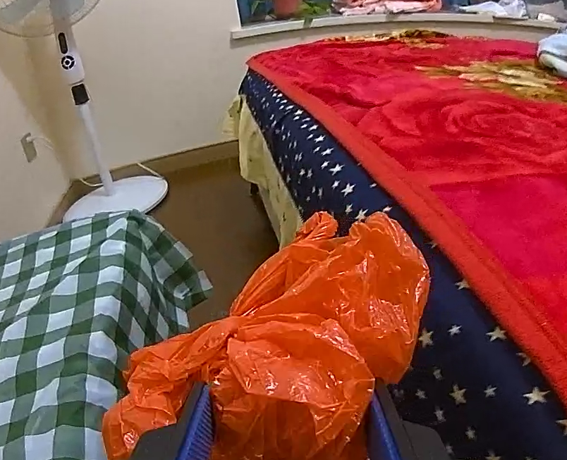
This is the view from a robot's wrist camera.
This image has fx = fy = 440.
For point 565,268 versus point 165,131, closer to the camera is point 565,268.
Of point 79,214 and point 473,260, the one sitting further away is point 79,214.
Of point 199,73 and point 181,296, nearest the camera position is point 181,296.
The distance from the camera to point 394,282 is 141 millimetres.
